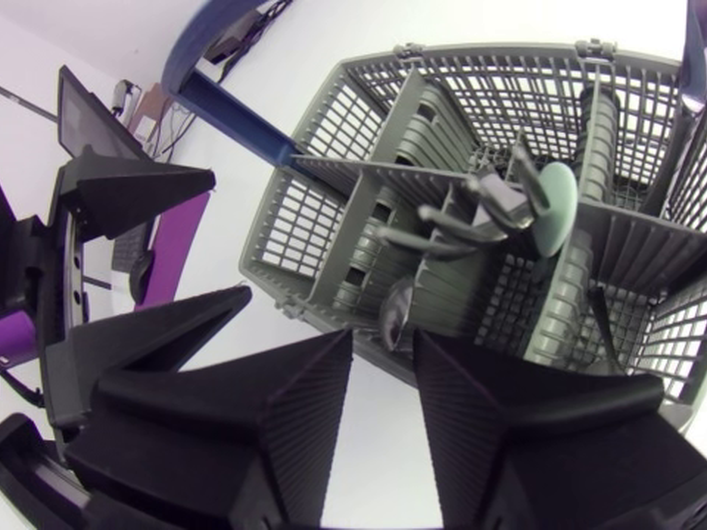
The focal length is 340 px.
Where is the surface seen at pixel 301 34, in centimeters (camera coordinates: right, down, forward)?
(-11.4, -44.6, 53.8)

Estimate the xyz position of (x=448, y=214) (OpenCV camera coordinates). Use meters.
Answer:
(0.037, -0.020, 0.127)

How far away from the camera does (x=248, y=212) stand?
43.2cm

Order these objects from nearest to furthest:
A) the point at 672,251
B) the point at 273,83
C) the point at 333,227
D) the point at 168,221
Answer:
the point at 672,251 → the point at 333,227 → the point at 273,83 → the point at 168,221

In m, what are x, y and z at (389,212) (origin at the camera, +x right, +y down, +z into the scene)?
(0.019, -0.028, 0.177)

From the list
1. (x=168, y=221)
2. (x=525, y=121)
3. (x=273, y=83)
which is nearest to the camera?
(x=525, y=121)

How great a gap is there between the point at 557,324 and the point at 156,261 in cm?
73.1

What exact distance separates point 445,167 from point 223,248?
0.355m

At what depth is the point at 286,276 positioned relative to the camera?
21.2 cm

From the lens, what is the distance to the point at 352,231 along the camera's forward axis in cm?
16.8

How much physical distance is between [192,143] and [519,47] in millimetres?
787

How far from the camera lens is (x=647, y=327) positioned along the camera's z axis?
13.5cm

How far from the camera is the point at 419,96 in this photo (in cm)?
17.0

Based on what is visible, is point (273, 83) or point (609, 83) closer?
point (609, 83)

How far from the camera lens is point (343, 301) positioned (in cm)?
17.3

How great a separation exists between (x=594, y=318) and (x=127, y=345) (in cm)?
22.2

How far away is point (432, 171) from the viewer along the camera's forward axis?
0.126 meters

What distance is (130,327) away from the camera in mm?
97

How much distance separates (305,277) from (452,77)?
157mm

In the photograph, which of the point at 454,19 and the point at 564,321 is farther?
the point at 454,19

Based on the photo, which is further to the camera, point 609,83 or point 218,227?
point 218,227

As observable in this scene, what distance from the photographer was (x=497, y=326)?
7.86 inches

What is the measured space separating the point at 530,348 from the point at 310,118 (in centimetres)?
17.8
